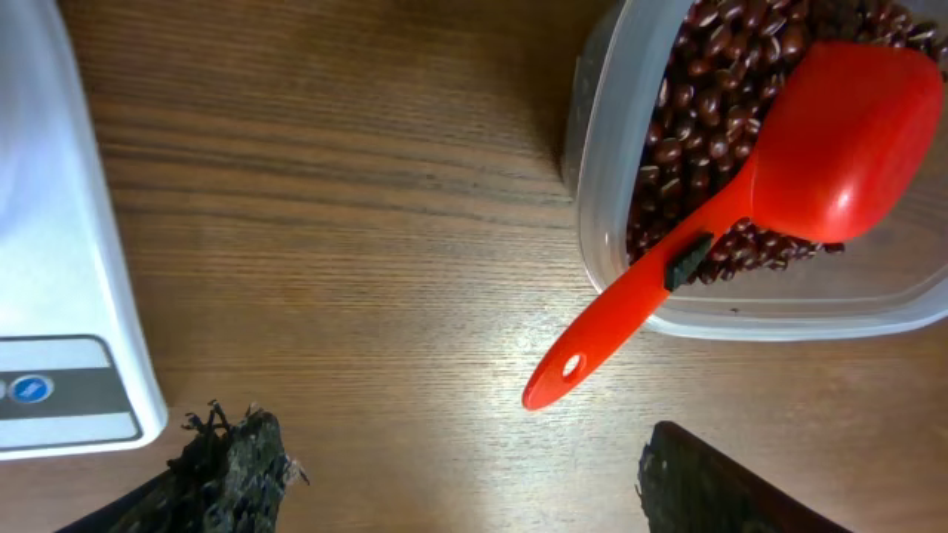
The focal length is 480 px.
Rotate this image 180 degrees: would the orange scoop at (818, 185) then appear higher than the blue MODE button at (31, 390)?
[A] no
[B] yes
A
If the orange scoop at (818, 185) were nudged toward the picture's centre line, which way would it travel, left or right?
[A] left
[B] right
A
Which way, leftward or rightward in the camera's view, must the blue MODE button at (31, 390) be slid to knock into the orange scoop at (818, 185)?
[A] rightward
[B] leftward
A
